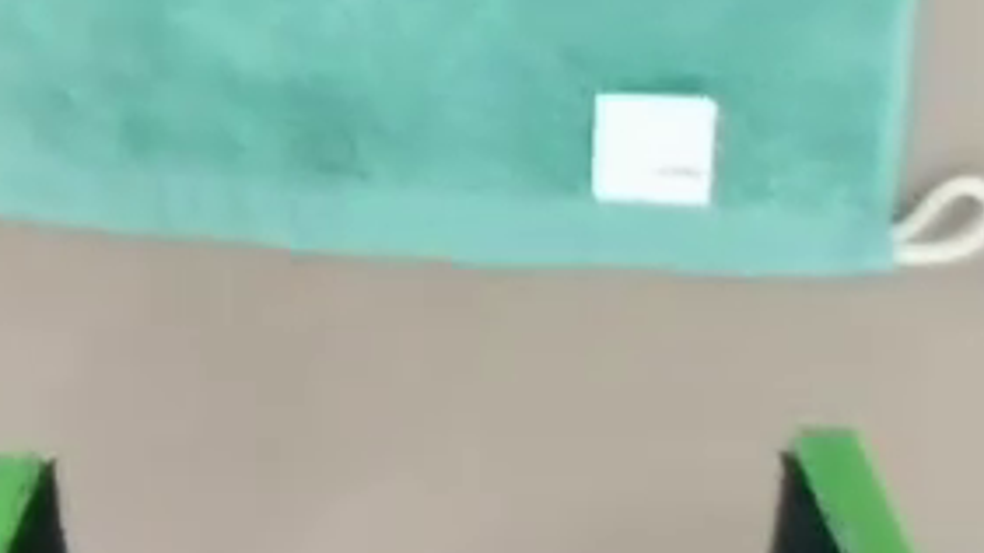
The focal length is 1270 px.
Is a gripper opening of 0.7 inches too small to fit around the white label? True or false? True.
camera fixed. does the white label move left or right to get centred horizontally? left
